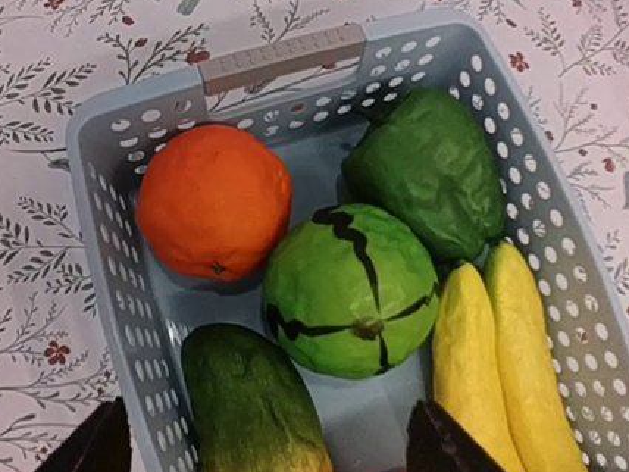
A guess about which side of the orange near column 215, row 202 the green pepper near column 423, row 165 is on turned out correct. Which side was guessed, right or left?
Right

From the camera's viewpoint, on which side of the orange near column 215, row 202 is the green pepper near column 423, row 165 not located: right or left?
Left

Suppose the photo is turned upside down. Does the green ball near column 351, row 281 end up nearer the bottom than the orange near column 215, row 202?
No

